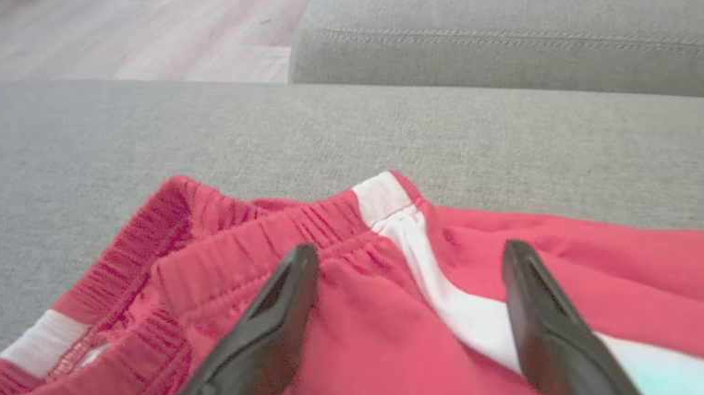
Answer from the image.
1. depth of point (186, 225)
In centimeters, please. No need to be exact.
~18cm
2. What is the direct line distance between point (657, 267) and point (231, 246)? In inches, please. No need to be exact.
~5in
